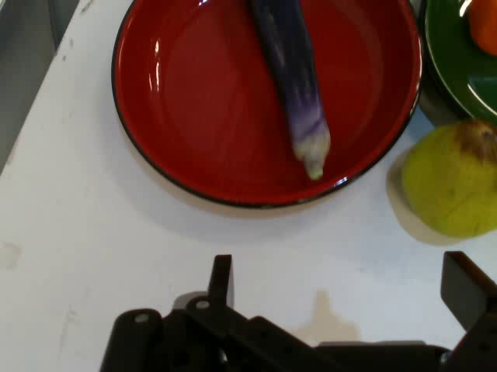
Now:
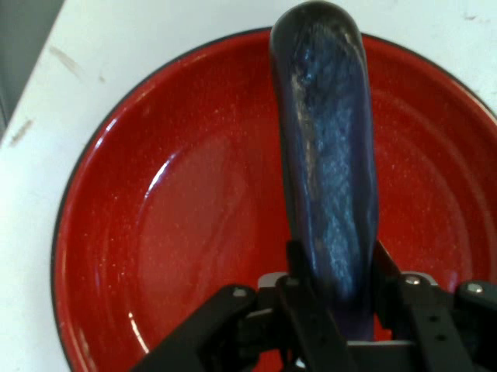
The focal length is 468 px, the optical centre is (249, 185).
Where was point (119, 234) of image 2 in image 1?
[152, 64]
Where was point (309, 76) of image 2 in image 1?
out of view
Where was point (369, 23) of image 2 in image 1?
out of view
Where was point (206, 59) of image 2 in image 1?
out of view
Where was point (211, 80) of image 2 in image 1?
out of view
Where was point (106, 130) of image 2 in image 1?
out of view
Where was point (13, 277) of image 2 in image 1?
[84, 95]
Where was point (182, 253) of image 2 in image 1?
[194, 76]
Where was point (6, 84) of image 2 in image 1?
[57, 17]
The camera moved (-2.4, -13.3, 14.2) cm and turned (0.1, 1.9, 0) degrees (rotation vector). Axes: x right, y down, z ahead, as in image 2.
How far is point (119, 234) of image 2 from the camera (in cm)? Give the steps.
In image 1: (152, 64)
Lens distortion: small
With the camera's turn undone = (152, 64) rotated by (-0.1, -1.9, 0) degrees = (136, 64)
Shift in y = 64 − 234 = -170 px
Pixels from centre = 64 − 185 = -121 px
Depth = (focal length × move down − pixels from centre × move ahead) ÷ shift = (468 × (-13.3) − (-121) × 14.2) ÷ (-170) = (-6224.4 − (-1718.2)) ÷ (-170) = -4506.2 ÷ (-170) = 26.5 cm
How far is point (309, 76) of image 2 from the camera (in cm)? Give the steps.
In image 1: out of view, so can't triangulate
Estimated depth ≈ 15.5 cm
